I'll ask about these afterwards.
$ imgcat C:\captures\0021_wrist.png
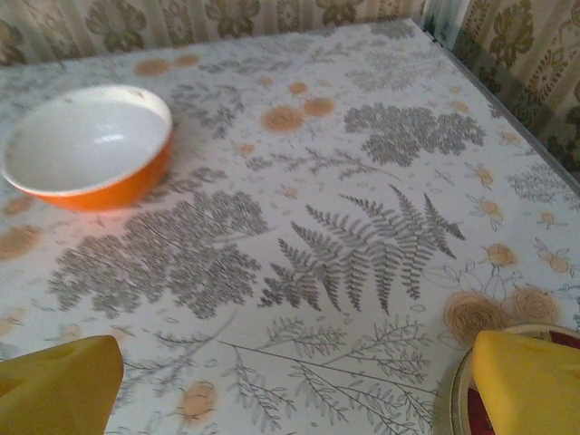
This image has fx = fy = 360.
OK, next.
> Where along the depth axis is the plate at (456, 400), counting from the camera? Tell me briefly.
Maybe 16.8 cm.
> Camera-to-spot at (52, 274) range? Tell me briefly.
Its depth is about 24.5 cm.
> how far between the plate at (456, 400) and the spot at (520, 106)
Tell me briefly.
I'd say 37.0 cm.
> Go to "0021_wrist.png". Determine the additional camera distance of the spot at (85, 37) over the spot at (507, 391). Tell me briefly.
My estimate is 34.1 cm.
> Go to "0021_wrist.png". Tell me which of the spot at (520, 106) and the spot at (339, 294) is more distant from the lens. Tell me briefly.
The spot at (520, 106) is deeper.
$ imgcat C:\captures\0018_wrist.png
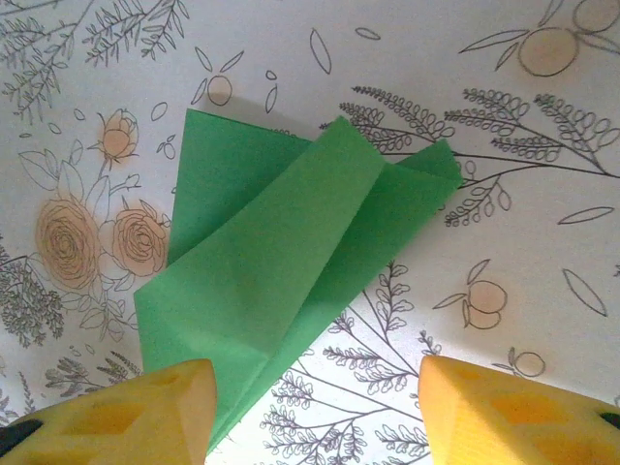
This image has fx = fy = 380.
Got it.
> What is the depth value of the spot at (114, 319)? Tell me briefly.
15.5 cm from the camera.
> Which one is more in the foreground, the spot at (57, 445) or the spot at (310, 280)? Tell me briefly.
The spot at (57, 445) is closer.
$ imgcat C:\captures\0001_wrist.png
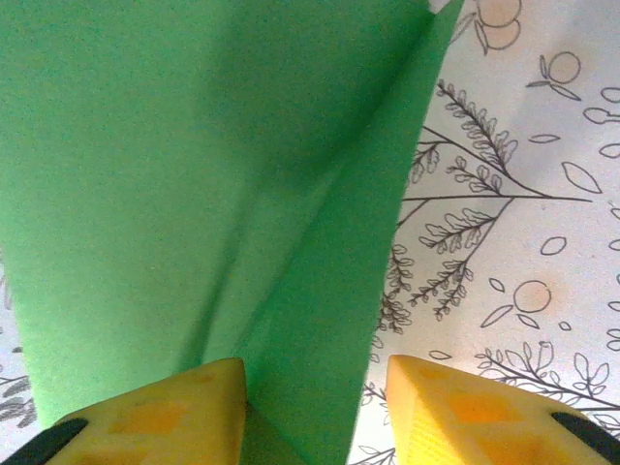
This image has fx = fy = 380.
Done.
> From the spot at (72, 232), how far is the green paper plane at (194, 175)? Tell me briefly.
~3.9 cm
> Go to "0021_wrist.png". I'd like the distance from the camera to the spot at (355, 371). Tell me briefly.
20.5 cm or so.
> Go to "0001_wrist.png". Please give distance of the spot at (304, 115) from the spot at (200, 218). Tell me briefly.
It comes to 3.9 cm.
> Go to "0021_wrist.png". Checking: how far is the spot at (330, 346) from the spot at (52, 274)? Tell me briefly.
I get 19.8 cm.
